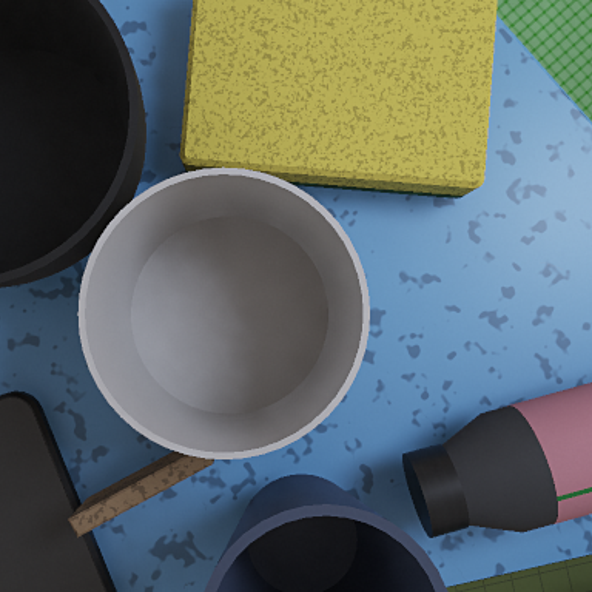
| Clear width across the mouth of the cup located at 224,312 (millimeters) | 81 |
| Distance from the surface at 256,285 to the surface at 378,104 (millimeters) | 80 |
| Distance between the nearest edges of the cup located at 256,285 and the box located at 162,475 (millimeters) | 4 |
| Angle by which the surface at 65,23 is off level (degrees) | 78 |
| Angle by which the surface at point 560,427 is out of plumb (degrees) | 51 |
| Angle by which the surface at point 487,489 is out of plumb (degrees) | 67 |
